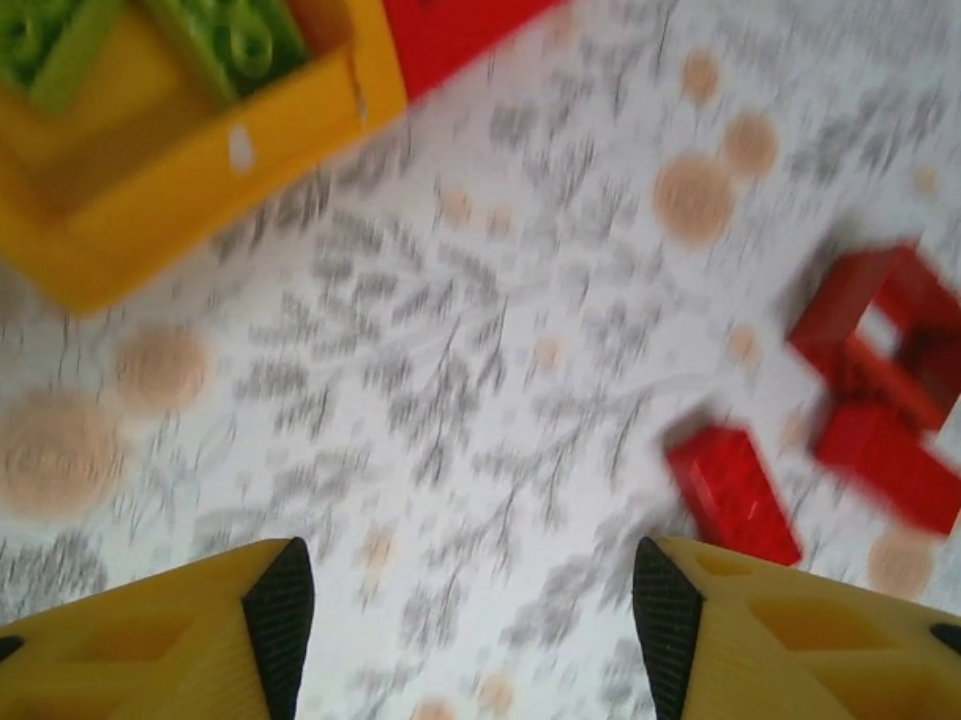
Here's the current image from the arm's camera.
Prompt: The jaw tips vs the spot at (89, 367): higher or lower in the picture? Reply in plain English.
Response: The jaw tips are lower in the picture.

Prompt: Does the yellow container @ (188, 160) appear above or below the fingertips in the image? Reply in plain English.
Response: In the image, the yellow container @ (188, 160) is above the fingertips.

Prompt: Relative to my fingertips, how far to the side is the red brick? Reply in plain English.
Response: Close to 10.6 cm right.

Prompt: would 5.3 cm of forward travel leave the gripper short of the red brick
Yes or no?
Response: yes

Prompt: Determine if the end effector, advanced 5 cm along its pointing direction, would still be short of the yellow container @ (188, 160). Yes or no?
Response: yes

